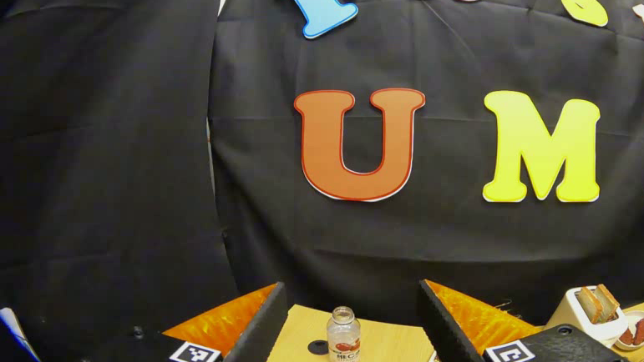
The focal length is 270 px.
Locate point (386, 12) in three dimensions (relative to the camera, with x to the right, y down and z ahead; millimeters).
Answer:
(143, -487, 531)

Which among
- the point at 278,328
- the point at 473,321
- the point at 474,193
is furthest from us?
the point at 474,193

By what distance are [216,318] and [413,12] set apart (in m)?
0.734

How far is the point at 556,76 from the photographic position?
0.409 metres

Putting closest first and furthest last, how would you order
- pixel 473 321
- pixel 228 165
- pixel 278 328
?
pixel 473 321, pixel 278 328, pixel 228 165

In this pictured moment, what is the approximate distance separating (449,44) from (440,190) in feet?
1.313

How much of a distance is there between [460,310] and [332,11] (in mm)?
755

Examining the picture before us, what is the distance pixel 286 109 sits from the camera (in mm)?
645

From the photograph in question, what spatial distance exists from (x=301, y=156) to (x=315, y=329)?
48.5cm

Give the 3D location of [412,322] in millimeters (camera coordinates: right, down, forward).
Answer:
(238, 457, 621)

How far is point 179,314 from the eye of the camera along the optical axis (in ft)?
1.947

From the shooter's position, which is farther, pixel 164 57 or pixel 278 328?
pixel 164 57

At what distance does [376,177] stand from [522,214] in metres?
0.373

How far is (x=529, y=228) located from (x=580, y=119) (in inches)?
13.57

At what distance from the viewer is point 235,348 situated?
0.078m

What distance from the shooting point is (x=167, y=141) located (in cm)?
59.0

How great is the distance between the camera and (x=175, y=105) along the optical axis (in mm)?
595

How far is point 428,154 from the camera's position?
55.3 cm

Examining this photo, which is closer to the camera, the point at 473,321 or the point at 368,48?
the point at 473,321

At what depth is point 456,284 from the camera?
22.08 inches

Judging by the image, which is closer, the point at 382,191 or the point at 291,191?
the point at 382,191

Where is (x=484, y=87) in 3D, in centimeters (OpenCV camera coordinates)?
(36.4, -24.8, 49.0)

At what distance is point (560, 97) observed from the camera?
0.417 metres
